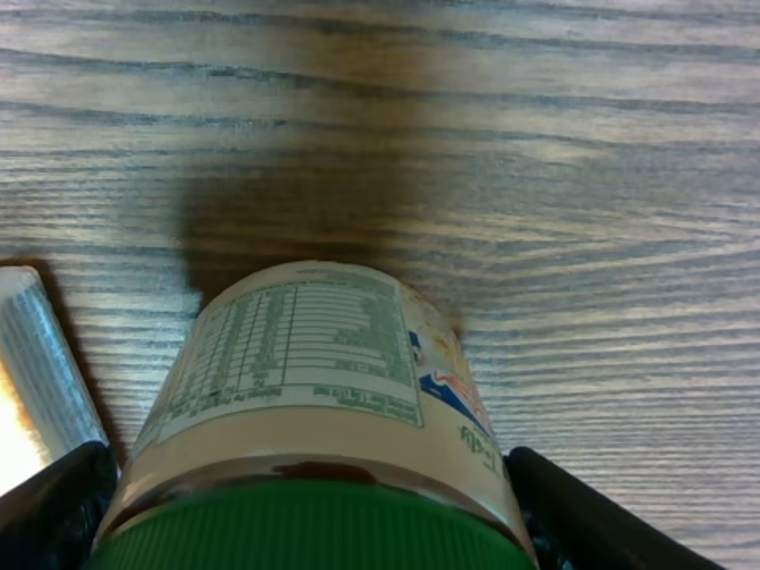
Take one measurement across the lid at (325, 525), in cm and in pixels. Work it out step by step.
True size: about 4.4 cm
Opposite edges: (130, 525), (486, 525)
Size in the image = 486 - 130 = 356 px
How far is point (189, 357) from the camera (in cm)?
9.5
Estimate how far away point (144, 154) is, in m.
0.105
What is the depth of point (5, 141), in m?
0.105
